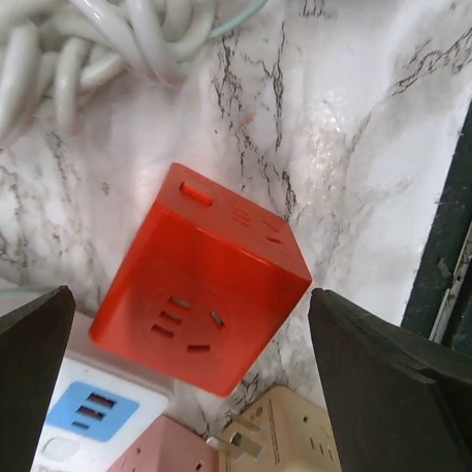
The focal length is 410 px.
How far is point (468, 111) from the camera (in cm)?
17.1
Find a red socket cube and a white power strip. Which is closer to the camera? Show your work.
Red socket cube: pixel (213, 275), depth ≈ 13.0 cm
White power strip: pixel (107, 398), depth ≈ 18.5 cm
Compare the depths: 13.0 < 18.5
Closer: red socket cube
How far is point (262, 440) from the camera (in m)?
0.202
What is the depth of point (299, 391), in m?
0.228
